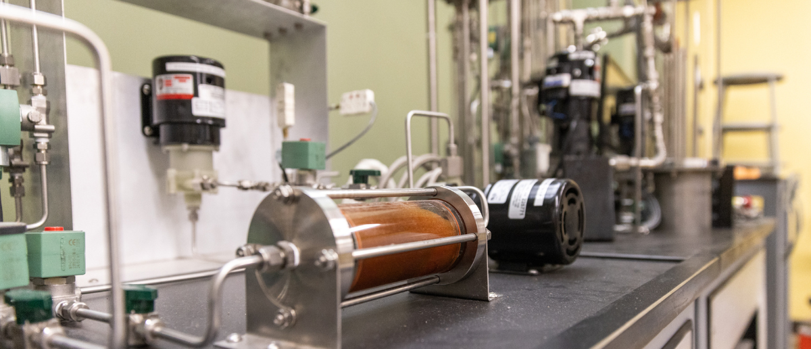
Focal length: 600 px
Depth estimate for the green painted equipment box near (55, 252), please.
0.659 m.
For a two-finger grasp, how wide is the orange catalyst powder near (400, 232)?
0.082 m.
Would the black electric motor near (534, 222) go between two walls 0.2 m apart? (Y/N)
Y.
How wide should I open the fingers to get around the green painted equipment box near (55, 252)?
0.053 m.
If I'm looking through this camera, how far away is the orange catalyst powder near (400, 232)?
0.633 m.
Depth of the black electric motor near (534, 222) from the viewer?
0.877 m.
